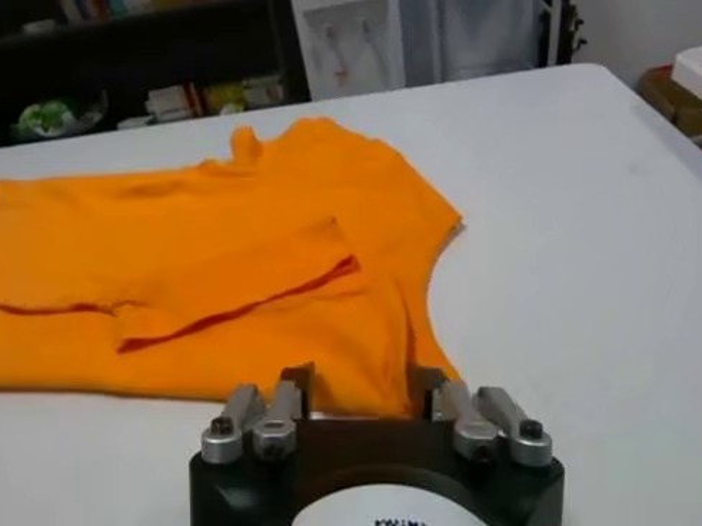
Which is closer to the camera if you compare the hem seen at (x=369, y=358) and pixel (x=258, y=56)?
the hem seen at (x=369, y=358)
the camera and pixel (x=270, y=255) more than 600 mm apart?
no
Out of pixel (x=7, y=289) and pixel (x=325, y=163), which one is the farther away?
pixel (x=325, y=163)
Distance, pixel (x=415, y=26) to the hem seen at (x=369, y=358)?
1638 mm
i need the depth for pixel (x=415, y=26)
1636 mm
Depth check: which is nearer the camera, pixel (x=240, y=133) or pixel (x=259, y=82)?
pixel (x=240, y=133)
